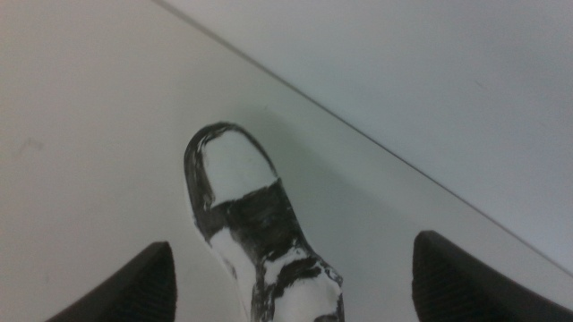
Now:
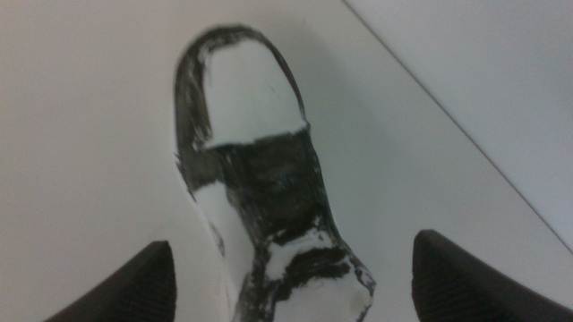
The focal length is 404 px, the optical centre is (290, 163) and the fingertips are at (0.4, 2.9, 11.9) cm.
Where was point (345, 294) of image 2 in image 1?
[321, 288]
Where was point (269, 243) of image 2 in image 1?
[264, 261]
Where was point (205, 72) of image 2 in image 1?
[203, 158]
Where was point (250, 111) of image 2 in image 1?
[237, 177]
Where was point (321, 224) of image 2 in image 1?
[297, 243]
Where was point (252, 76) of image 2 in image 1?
[235, 154]
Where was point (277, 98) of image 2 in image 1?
[254, 165]
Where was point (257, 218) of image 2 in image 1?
[253, 247]
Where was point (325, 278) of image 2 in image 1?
[305, 278]
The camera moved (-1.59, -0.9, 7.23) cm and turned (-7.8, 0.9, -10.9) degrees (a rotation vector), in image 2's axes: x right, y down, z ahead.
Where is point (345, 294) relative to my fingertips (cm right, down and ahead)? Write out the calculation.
Match in image 1: (321, 288)
Lens distortion: small
Without the rotation = (321, 288) rotated by (7.8, -0.9, 10.9) degrees = (295, 233)
Disparity in y = 233 - 294 = -61 px
Pixels from centre = 233 - 163 = 70 px
Depth = (focal length · move down - pixels from centre · move ahead) / disparity = (404 · (-0.9) - 70 · 7.23) / (-61) = (-363.6 - 506.1) / (-61) = -869.7 / (-61) = 14.3 cm
Right of the camera = (x - centre x) · depth / focal length = (345 - 290) · 14.3 / 404 = 1.9 cm
Down from the camera = (y - centre y) · depth / focal length = (294 - 163) · 14.3 / 404 = 4.6 cm
From the fingertips = (right, down, depth) - fingertips = (1.9, 4.6, 14.3) - (0.4, 2.9, 11.9) = (1.5, 1.7, 2.4) cm
Between the fingers? no
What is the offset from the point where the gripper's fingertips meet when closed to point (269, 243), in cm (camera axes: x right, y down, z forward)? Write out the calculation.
Match in image 1: (264, 261)
Lens distortion: small
Without the rotation = (264, 261) rotated by (7.8, -0.9, 10.9) degrees = (246, 198)
Disparity in y = 198 - 243 = -45 px
Pixels from centre = 198 - 163 = 35 px
Depth = (focal length · move down - pixels from centre · move ahead) / disparity = (404 · (-0.9) - 35 · 7.23) / (-45) = (-363.6 - 253.05) / (-45) = -616.65 / (-45) = 13.7 cm
Right of the camera = (x - centre x) · depth / focal length = (269 - 290) · 13.7 / 404 = -0.7 cm
Down from the camera = (y - centre y) · depth / focal length = (243 - 163) · 13.7 / 404 = 2.7 cm
From the fingertips = (right, down, depth) - fingertips = (-0.7, 2.7, 13.7) - (0.4, 2.9, 11.9) = (-1.1, -0.2, 1.8) cm
Between the fingers? no
